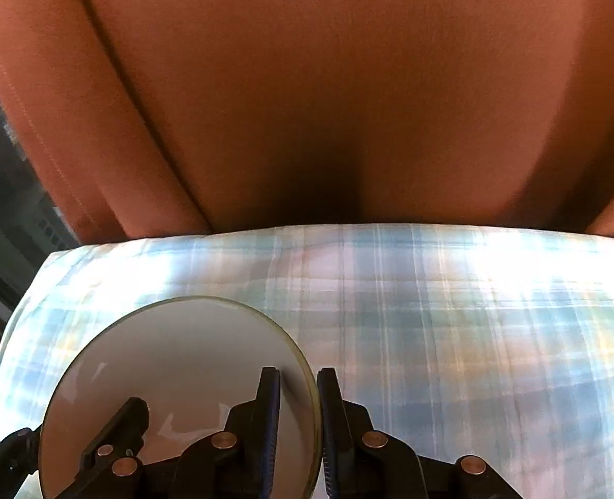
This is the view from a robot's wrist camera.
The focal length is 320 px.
Measured from the camera, the closer of the surface at (134,154) and the surface at (428,186) is the surface at (134,154).
From the lens, the surface at (372,296) is about 24.5 centimeters away.
The depth offset of the surface at (323,260) relative to the surface at (218,403) is 13.9 centimeters.
Between the surface at (158,78) and the surface at (177,246), the greater distance from the camera belongs to the surface at (177,246).
